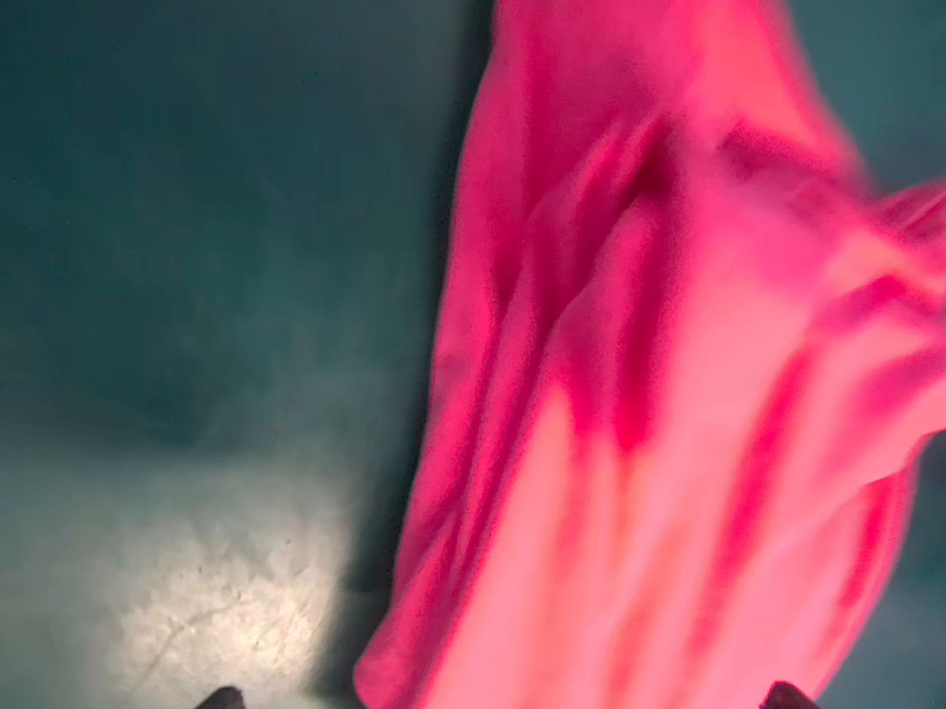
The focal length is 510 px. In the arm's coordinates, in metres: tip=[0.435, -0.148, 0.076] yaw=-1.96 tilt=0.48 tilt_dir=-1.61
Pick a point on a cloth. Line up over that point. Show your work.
Cloth: at (708, 356)
Where the gripper would land: (433, 572)
Error right in the picture ≈ 0.062 m
Error up in the picture ≈ 0.048 m
Picture right, in the arm's axes = (cos(yaw), sin(yaw)) = (cos(-1.96), sin(-1.96)) = (-0.379, -0.925)
Picture up, in the arm's axes = (-sin(yaw), cos(yaw)) = (0.925, -0.379)
Move = error right · picture right + error up · picture up = 0.062 · (-0.379, -0.925) + 0.048 · (0.925, -0.379) = (0.021, -0.076) m
New position = tip + move = (0.435, -0.148) + (0.021, -0.076) = (0.456, -0.224) m
Distance to move = √(0.021² + (-0.076)²) = 0.079 m
Lined up before moving (within 0.02 m)? 0.079 ≥ 0.02, so no
